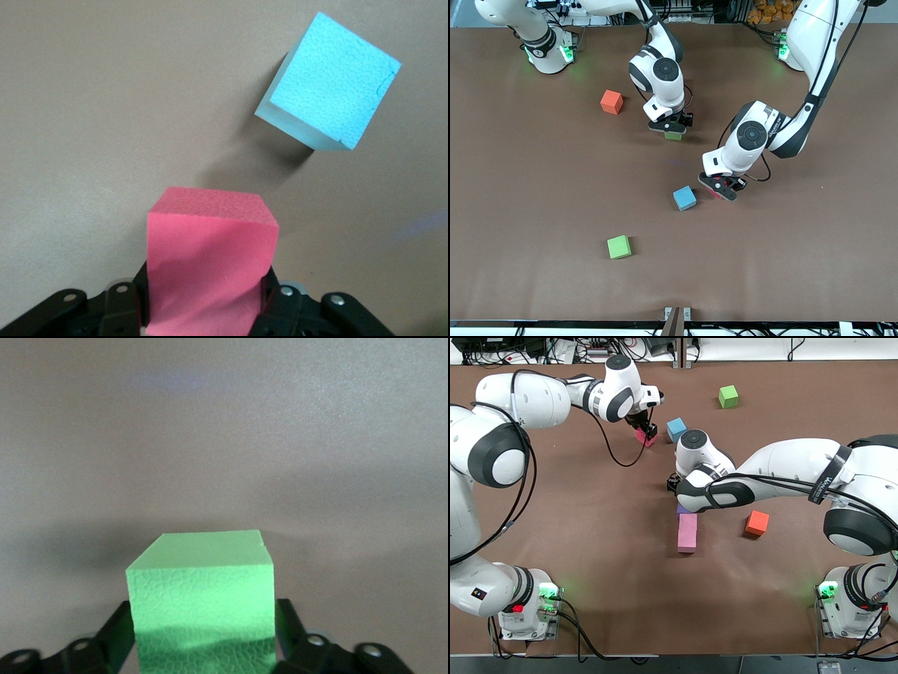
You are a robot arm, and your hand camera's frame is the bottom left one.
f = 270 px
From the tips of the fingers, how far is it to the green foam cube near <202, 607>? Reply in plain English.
Right now, the green foam cube near <202, 607> is 5.9 centimeters from the gripper tips.
